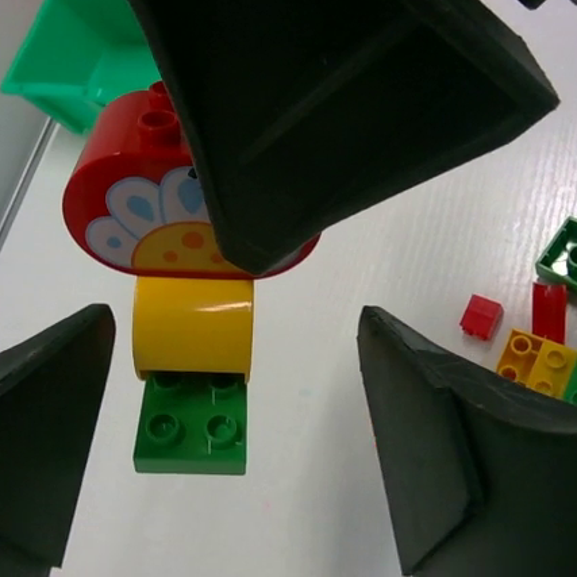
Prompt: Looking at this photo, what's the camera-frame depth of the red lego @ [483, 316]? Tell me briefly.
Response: 11.2 inches.

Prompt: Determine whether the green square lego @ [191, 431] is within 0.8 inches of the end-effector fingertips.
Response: no

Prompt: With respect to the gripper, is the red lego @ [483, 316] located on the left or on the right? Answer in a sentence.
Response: For the red lego @ [483, 316], it's right.

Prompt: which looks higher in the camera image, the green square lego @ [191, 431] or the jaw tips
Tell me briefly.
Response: In the camera image, the jaw tips appear higher than the green square lego @ [191, 431].

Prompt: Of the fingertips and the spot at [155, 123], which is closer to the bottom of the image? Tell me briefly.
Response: The fingertips are closer to the bottom edge than the spot at [155, 123].

